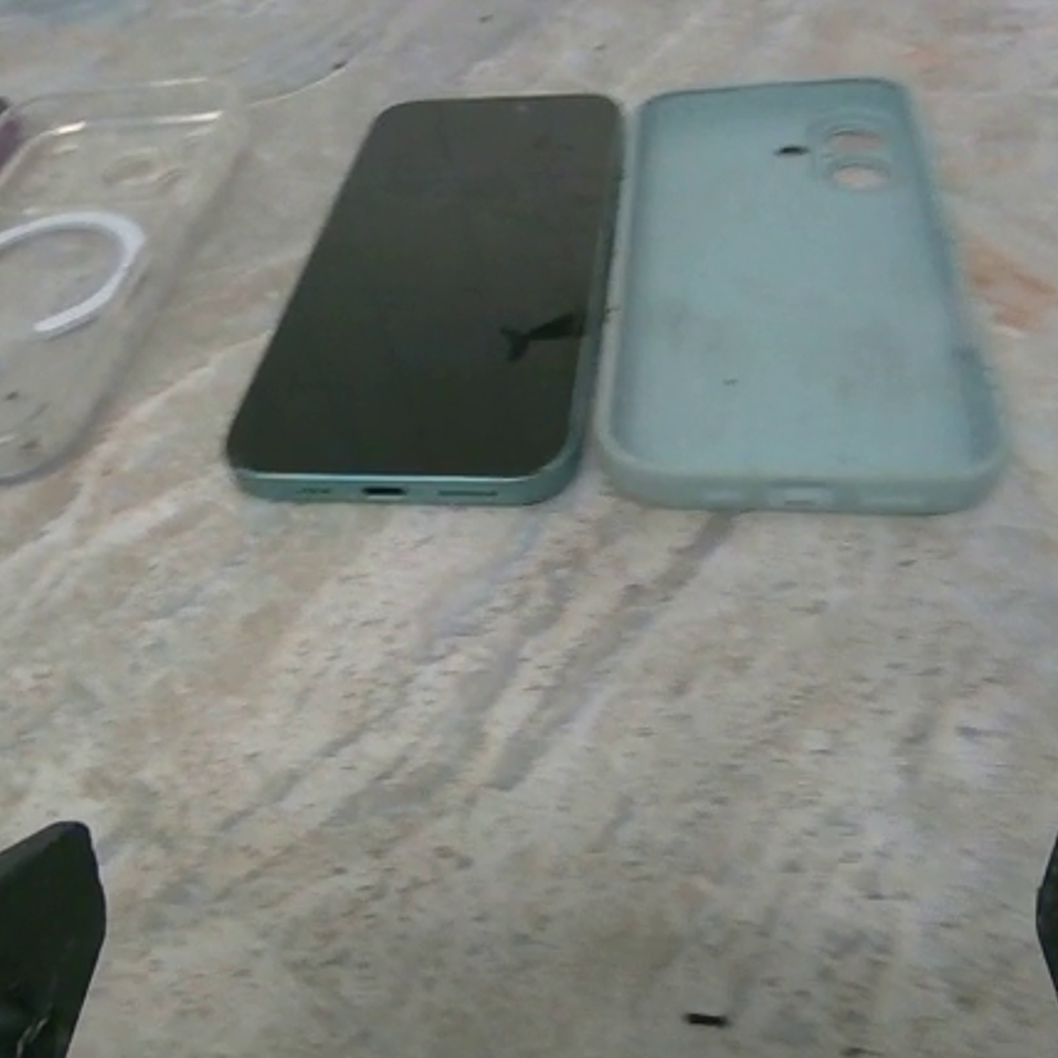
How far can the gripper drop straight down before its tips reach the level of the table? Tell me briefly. To bring its tips level with the table, the hand must descend 4.0 cm.
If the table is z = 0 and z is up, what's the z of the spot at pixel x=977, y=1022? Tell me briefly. The spot at pixel x=977, y=1022 is 0.0 cm above the table.
